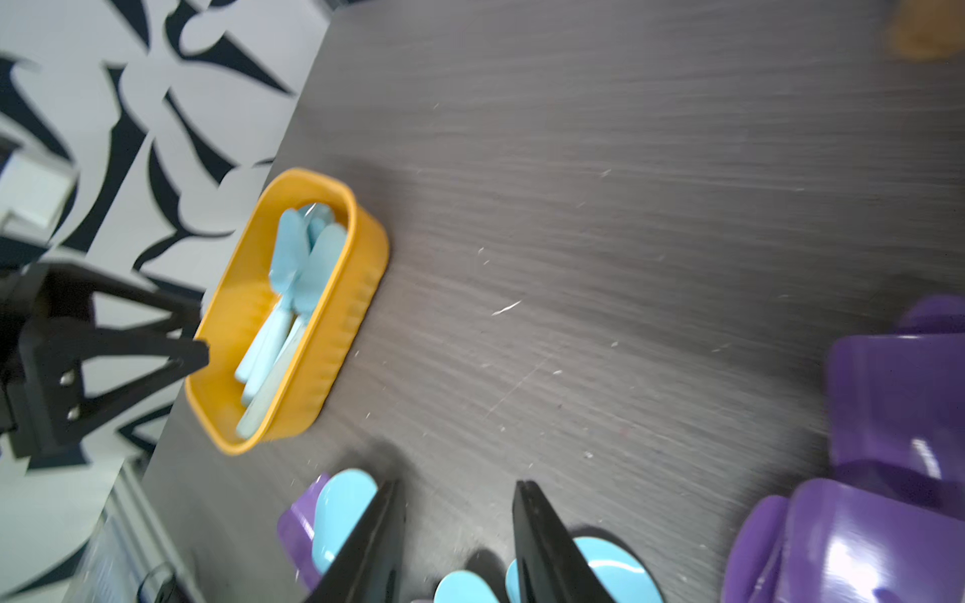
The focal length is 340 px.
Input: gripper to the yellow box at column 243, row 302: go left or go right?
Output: left
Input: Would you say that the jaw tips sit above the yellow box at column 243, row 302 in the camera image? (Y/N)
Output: N.
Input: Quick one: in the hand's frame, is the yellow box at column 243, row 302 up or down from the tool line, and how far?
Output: Down: 80 millimetres.
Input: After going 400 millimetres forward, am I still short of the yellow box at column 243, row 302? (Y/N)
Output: N.
